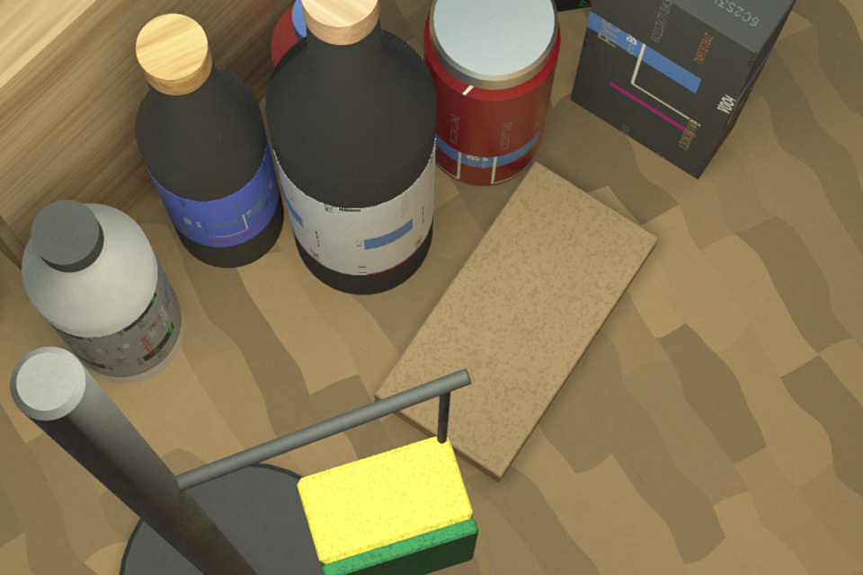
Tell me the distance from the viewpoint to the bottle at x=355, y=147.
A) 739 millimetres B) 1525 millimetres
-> A) 739 millimetres
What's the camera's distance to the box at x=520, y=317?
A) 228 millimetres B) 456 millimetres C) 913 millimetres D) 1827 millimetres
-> C) 913 millimetres
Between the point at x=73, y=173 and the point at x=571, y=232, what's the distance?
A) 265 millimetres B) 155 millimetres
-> A) 265 millimetres
